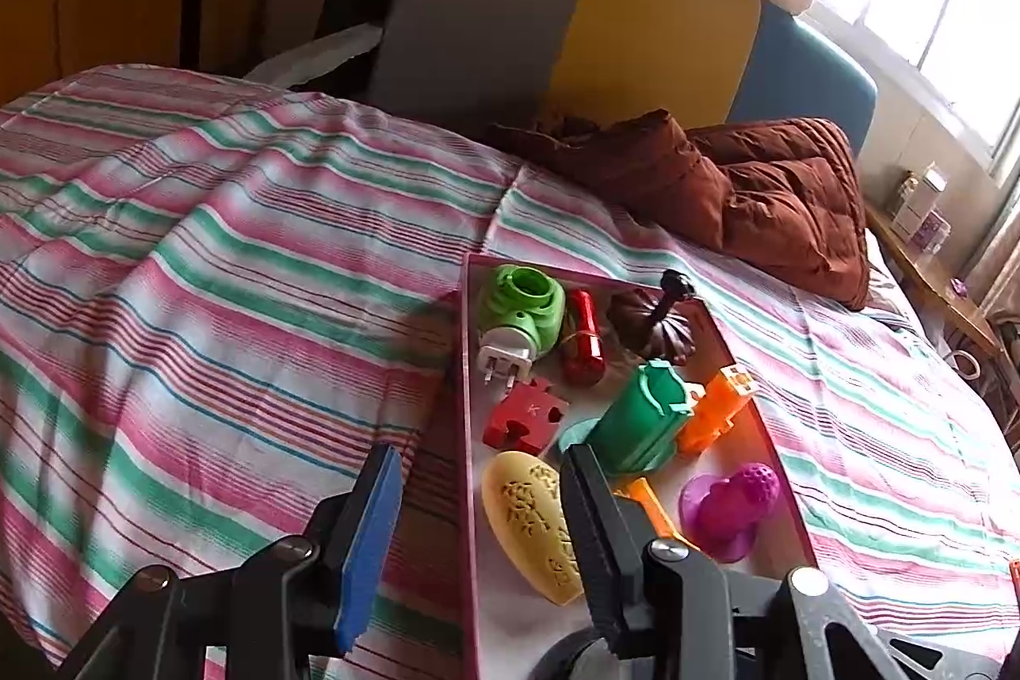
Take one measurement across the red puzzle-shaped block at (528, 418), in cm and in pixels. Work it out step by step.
Physical span: about 3.3 cm
Opposite edges: (498, 404), (556, 431)
Span in pixels = sqrt((556 - 498)^2 + (431 - 404)^2) = 64 px
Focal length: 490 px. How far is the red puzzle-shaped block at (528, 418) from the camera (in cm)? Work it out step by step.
Depth = focal length * physical span / span in pixels = 490 * 3.3 / 64 = 25.3 cm
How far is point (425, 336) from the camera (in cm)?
28.9
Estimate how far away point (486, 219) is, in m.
0.394
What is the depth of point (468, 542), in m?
0.176
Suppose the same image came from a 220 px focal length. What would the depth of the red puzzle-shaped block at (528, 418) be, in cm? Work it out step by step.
Depth = focal length * physical span / span in pixels = 220 * 3.3 / 64 = 11.3 cm
